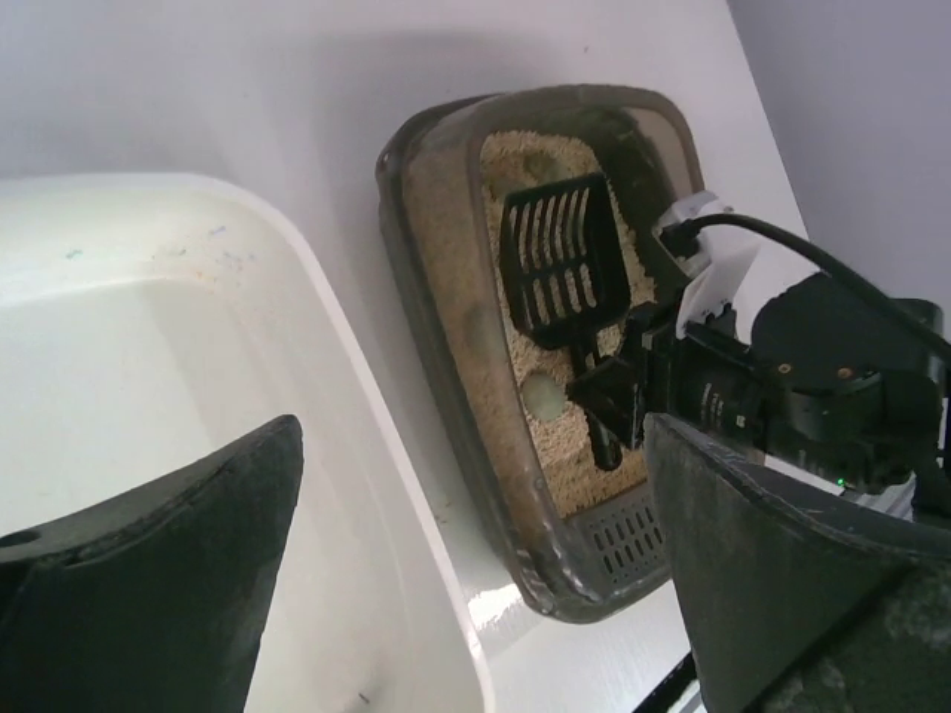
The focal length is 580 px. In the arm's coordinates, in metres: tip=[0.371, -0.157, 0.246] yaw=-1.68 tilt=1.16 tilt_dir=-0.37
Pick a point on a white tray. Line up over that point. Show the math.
White tray: at (149, 342)
Spot straight below the gripper: (279, 459)
Gap right in the image ≈ -0.074 m
Gap up in the image ≈ 0.062 m
Image right, in the arm's axes = (cos(yaw), sin(yaw)) = (cos(-1.68), sin(-1.68)) = (-0.109, -0.994)
Image up, in the arm's axes = (-sin(yaw), cos(yaw)) = (0.994, -0.109)
Move = gap right · image right + gap up · image up = -0.074 · (-0.109, -0.994) + 0.062 · (0.994, -0.109) = (0.070, 0.067) m
Target = tip + move = (0.371, -0.157) + (0.070, 0.067) = (0.441, -0.090) m
Length of the move = √(0.070² + 0.067²) = 0.097 m
Lined up before moving (within 0.02 m)? 0.097 ≥ 0.02, so no
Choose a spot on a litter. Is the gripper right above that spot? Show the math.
Litter: at (543, 395)
Spot straight below the gripper: (279, 459)
Gap right in the image ≈ 0.177 m
Gap up in the image ≈ 0.048 m
Image right, in the arm's axes = (cos(yaw), sin(yaw)) = (cos(-1.68), sin(-1.68)) = (-0.109, -0.994)
Image up, in the arm's axes = (-sin(yaw), cos(yaw)) = (0.994, -0.109)
Move = gap right · image right + gap up · image up = 0.177 · (-0.109, -0.994) + 0.048 · (0.994, -0.109) = (0.028, -0.181) m
Target = tip + move = (0.371, -0.157) + (0.028, -0.181) = (0.399, -0.338) m
Length of the move = √(0.028² + (-0.181)²) = 0.183 m
Lined up (within 0.02 m)? 0.183 ≥ 0.02, so no
